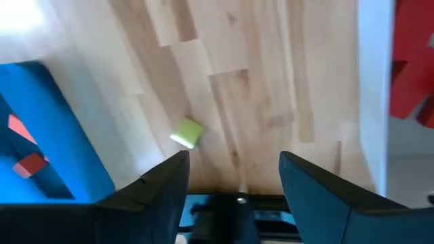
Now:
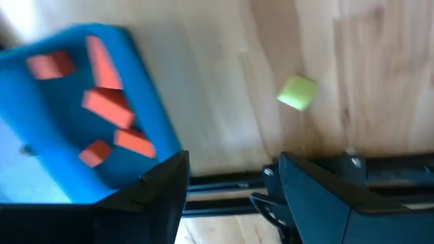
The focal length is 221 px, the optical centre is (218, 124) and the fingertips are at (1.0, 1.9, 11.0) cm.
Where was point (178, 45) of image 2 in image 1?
[86, 82]
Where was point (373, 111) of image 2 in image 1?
[258, 155]
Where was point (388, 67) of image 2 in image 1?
[262, 120]
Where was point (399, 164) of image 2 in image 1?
[281, 204]
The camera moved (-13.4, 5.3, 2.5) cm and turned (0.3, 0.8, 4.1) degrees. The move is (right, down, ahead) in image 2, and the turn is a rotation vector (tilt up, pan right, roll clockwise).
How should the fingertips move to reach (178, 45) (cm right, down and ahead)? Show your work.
In image 1: (86, 82)
Lens distortion: small
Without the rotation = (86, 82) rotated by (-0.3, -0.8, -4.1) degrees = (79, 93)
Shift in x = 79 - 178 = -99 px
Pixels from centre = 79 - 218 = -139 px
Depth = (focal length × move right - pixels from centre × move ahead) / shift = (221 × (-13.4) - (-139) × 2.5) / (-99) = (-2961.4 - (-347.5)) / (-99) = -2613.9 / (-99) = 26.4 cm
Right of the camera = (x - centre x) × depth / focal length = (178 - 218) × 26.4 / 221 = -4.8 cm
Down from the camera = (y - centre y) × depth / focal length = (45 - 124) × 26.4 / 221 = -9.4 cm
From the fingertips = (right, down, depth) - fingertips = (-4.8, -9.4, 26.4) - (1.0, 1.9, 11.0) = (-5.8, -11.3, 15.4) cm
Would closing now pinch that exact spot? no
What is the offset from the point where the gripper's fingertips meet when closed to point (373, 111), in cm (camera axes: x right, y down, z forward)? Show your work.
In image 1: (258, 155)
Lens distortion: small
Without the rotation = (258, 155) rotated by (-0.3, -0.8, -4.1) degrees = (257, 153)
Shift in x = 257 - 373 = -116 px
Pixels from centre = 257 - 218 = 39 px
Depth = (focal length × move right - pixels from centre × move ahead) / shift = (221 × (-13.4) - 39 × 2.5) / (-116) = (-2961.4 - 97.5) / (-116) = -3058.9 / (-116) = 26.4 cm
Right of the camera ≈ 18.9 cm
Down from the camera ≈ -1.5 cm
From the fingertips = (right, down, depth) - fingertips = (18.9, -1.5, 26.4) - (1.0, 1.9, 11.0) = (17.9, -3.4, 15.4) cm
Would closing now pinch that exact spot? no
